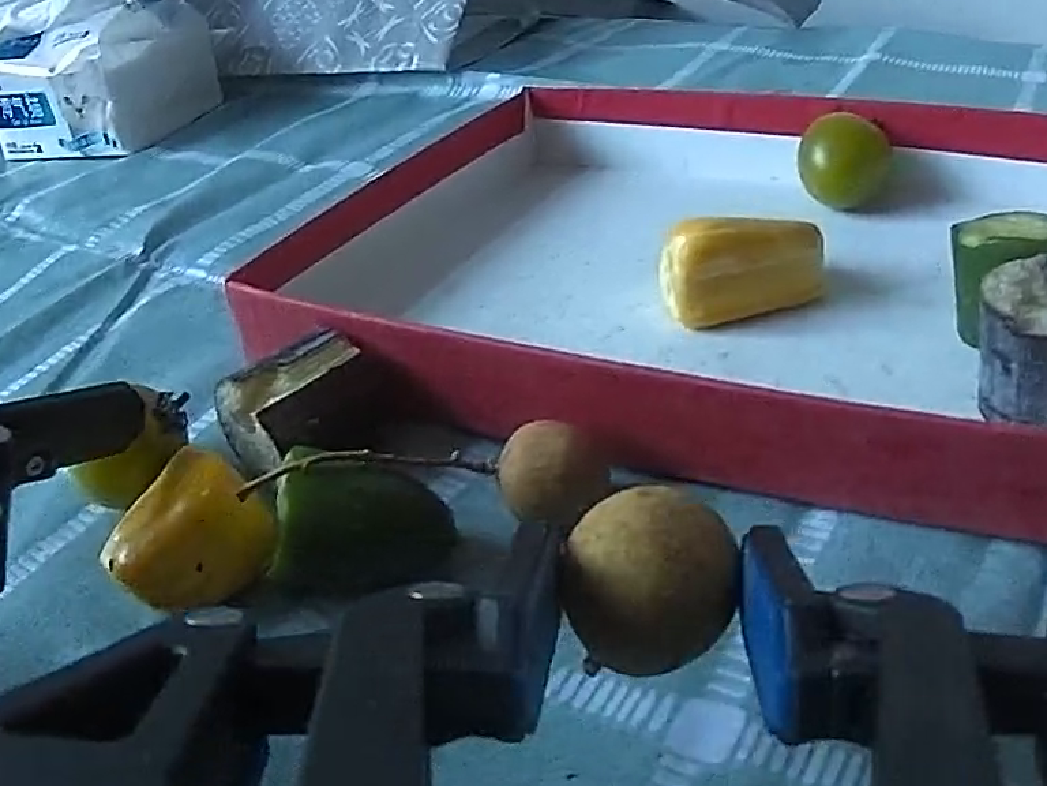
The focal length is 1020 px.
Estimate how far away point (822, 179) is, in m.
0.354
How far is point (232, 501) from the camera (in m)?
0.213
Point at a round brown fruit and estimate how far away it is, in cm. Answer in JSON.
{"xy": [650, 561], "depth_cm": 12.2}
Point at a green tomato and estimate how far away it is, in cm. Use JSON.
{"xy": [847, 154], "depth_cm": 35.0}
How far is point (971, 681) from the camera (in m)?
0.076
